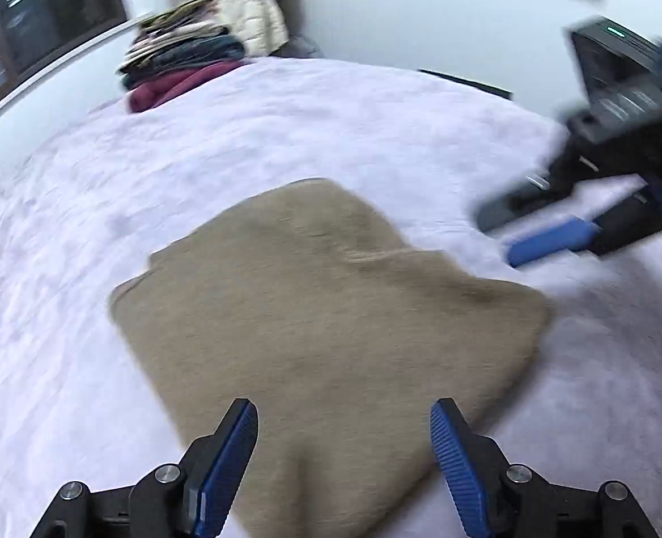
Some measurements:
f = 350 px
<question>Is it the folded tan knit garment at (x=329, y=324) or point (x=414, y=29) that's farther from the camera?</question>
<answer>Point (x=414, y=29).</answer>
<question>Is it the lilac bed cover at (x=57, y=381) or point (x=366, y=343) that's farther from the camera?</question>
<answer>The lilac bed cover at (x=57, y=381).</answer>
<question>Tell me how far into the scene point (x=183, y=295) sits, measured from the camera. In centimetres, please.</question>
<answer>23.6 cm.</answer>
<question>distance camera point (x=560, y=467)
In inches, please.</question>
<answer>5.6 in.</answer>
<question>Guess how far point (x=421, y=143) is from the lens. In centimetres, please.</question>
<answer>37.7 cm.</answer>
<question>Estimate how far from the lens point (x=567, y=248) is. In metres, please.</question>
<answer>0.164 m.</answer>
